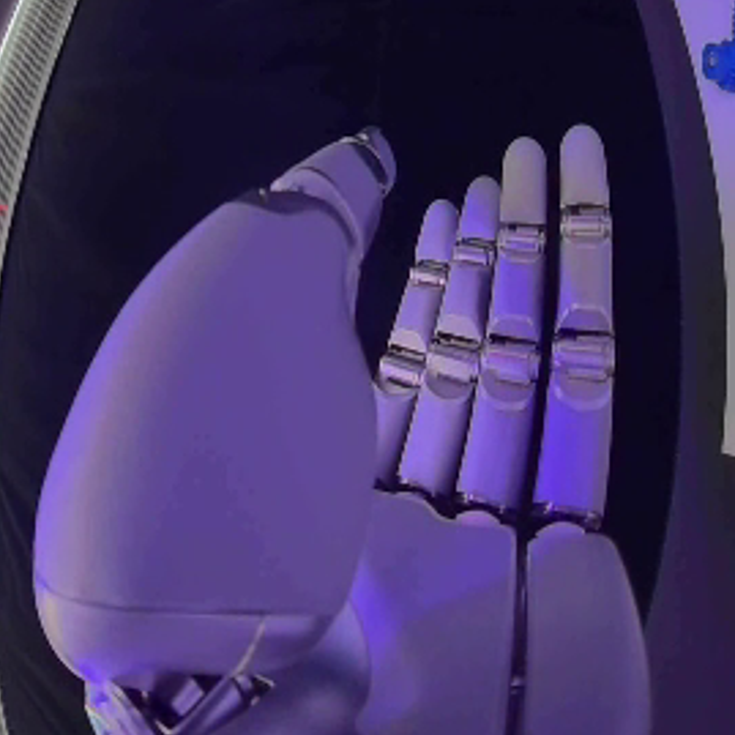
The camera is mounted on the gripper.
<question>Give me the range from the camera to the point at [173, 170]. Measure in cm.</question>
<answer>approximately 70.1 centimeters</answer>
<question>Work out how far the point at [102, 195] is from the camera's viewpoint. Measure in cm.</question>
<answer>approximately 75.0 centimeters</answer>
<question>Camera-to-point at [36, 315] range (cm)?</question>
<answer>approximately 79.5 centimeters</answer>
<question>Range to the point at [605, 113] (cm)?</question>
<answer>approximately 52.3 centimeters</answer>
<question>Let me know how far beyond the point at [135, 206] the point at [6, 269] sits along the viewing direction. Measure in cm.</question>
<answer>approximately 11.9 centimeters</answer>
